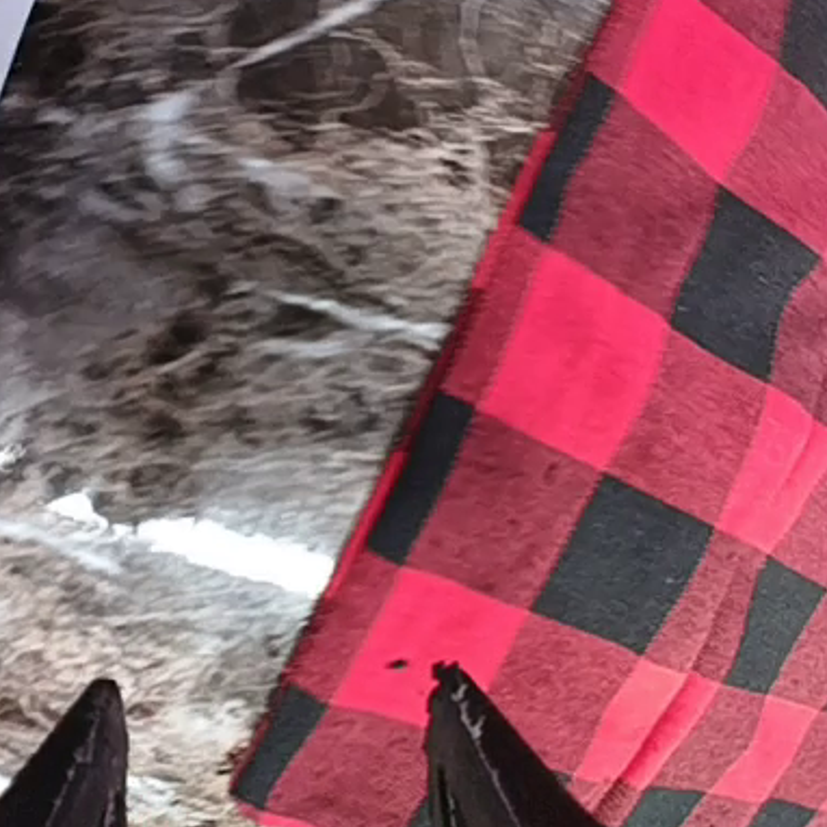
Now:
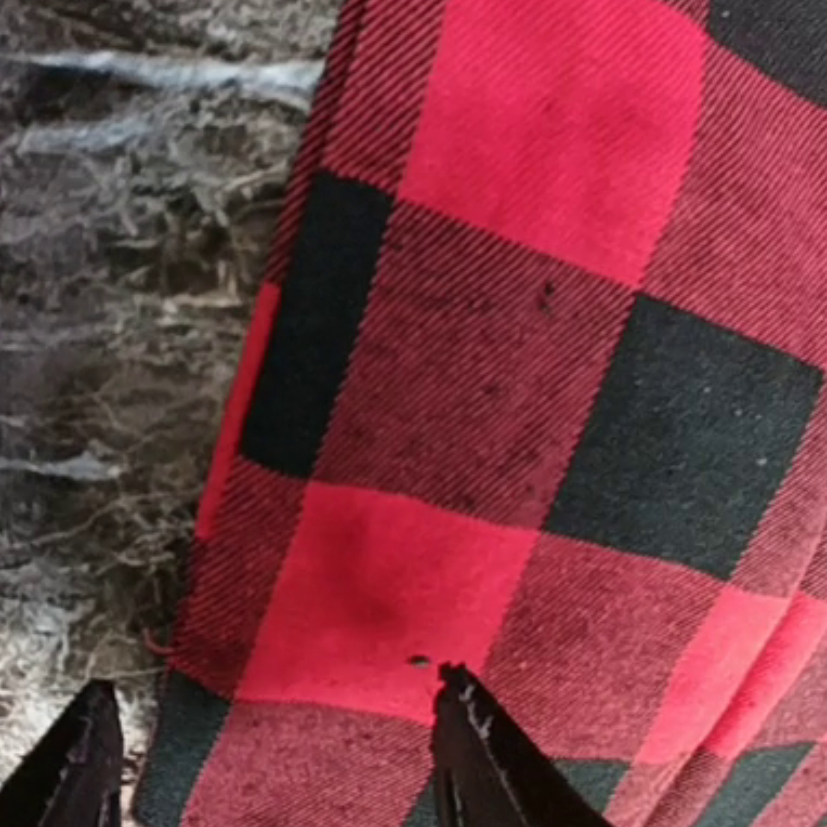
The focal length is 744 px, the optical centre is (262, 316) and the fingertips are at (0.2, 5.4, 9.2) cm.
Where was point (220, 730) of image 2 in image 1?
[313, 728]
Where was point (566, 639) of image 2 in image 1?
[536, 683]
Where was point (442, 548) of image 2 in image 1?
[470, 616]
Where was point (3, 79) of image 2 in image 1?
[260, 305]
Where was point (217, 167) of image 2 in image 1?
[379, 379]
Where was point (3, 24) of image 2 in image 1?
[264, 270]
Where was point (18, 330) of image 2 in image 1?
[241, 458]
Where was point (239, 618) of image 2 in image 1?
[342, 651]
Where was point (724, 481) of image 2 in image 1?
[644, 590]
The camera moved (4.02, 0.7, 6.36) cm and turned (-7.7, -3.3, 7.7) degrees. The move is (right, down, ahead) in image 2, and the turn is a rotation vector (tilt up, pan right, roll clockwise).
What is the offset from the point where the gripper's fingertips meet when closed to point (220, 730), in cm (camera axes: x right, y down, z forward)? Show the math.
Same point in image 1: (313, 728)
Lens distortion: too large to triangulate
Depth by eye ≈ 10.8 cm
Right of the camera ≈ -0.7 cm
Down from the camera ≈ 6.7 cm
From the fingertips = (right, down, depth) - fingertips = (-0.7, 6.7, 10.8) - (0.2, 5.4, 9.2) = (-0.9, 1.3, 1.6) cm
Between the fingers? no
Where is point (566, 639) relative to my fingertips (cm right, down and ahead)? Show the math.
Same point in image 1: (536, 683)
Lens distortion: too large to triangulate
Depth by eye ≈ 10.8 cm
Right of the camera ≈ 5.0 cm
Down from the camera ≈ 5.3 cm
From the fingertips = (right, down, depth) - fingertips = (5.0, 5.3, 10.8) - (0.2, 5.4, 9.2) = (4.8, -0.1, 1.6) cm
Between the fingers? maybe
